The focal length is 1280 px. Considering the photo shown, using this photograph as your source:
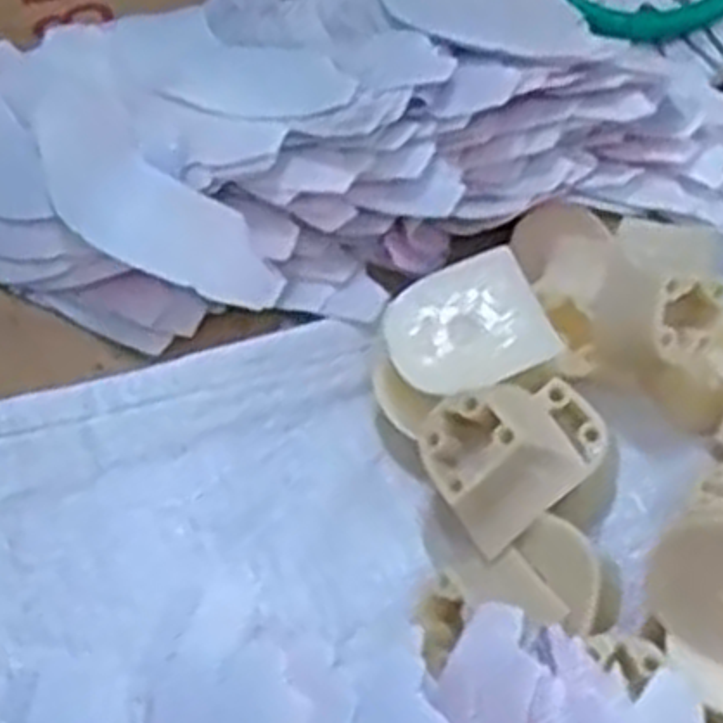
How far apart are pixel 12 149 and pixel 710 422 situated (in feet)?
0.825

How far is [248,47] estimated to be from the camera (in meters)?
0.449

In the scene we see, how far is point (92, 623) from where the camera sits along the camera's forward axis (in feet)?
1.296

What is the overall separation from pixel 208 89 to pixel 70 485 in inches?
5.58

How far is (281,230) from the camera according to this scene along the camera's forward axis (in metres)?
0.437

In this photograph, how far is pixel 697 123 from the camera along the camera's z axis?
42.9 centimetres

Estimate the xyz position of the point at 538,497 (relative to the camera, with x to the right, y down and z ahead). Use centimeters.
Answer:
(5.1, 4.0, 38.0)

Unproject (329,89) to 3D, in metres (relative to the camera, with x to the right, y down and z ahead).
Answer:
(-0.011, -0.089, 0.423)

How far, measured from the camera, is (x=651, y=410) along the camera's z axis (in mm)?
431

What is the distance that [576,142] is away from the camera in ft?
1.410

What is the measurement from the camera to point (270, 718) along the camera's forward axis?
0.367m

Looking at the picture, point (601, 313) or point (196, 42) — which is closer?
point (601, 313)

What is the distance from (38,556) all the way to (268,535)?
74 millimetres

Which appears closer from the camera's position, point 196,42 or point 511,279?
point 511,279

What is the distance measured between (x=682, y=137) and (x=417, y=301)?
10.1cm

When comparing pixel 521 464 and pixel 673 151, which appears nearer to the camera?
pixel 521 464

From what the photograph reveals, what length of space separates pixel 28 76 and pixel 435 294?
172 mm

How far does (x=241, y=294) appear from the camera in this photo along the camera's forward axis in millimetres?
431

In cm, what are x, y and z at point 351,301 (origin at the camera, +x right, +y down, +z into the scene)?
(-0.4, -2.1, 44.7)

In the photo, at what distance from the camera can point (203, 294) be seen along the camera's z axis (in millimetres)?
423

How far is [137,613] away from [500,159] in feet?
0.617
